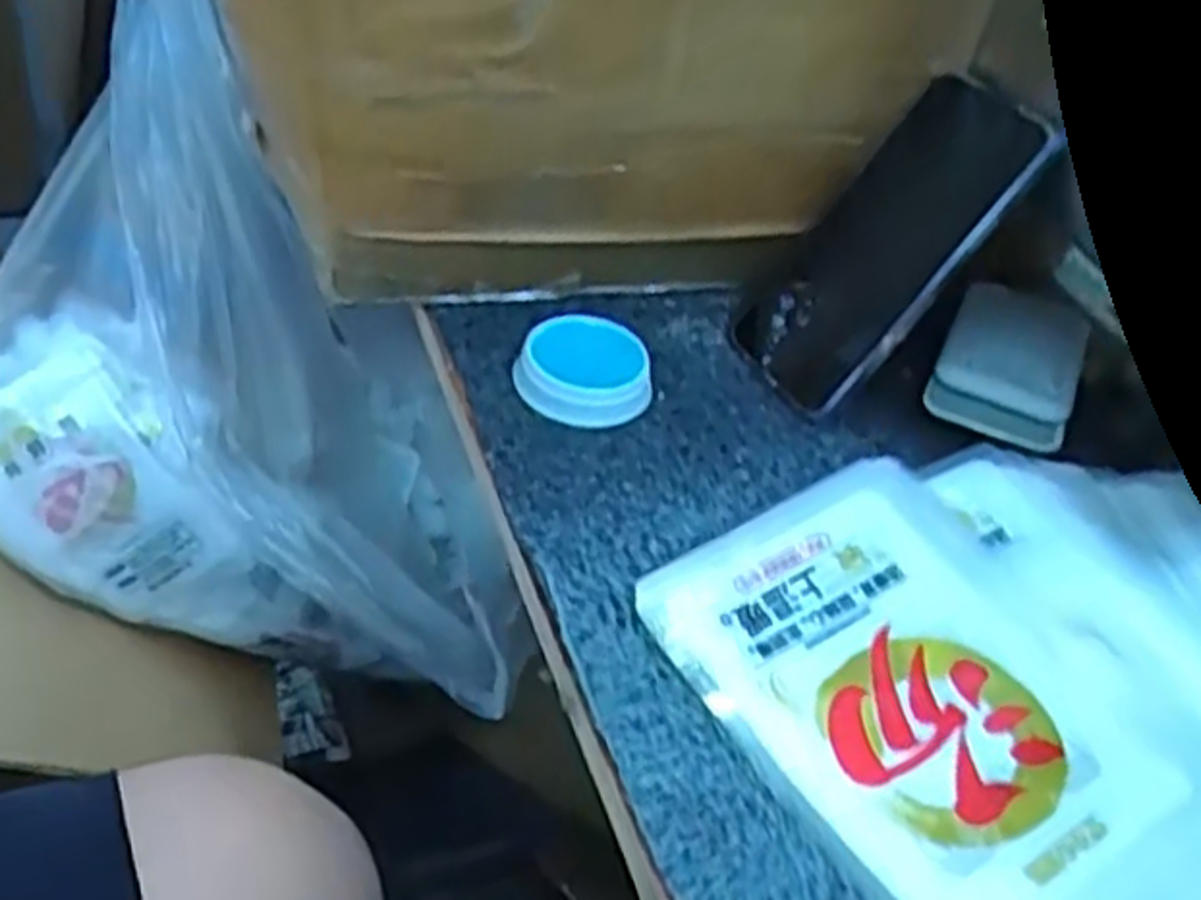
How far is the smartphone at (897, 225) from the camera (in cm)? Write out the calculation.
Edges: (1019, 105), (770, 384)
Real span across the view ≈ 17.3 cm
Apparent span = √((1019 - 770)² + (384 - 105)²) = 374 px
Focal length ≈ 1150 px
Depth = focal length × real span / apparent span = 1150 × 17.3 / 374 = 53.2 cm
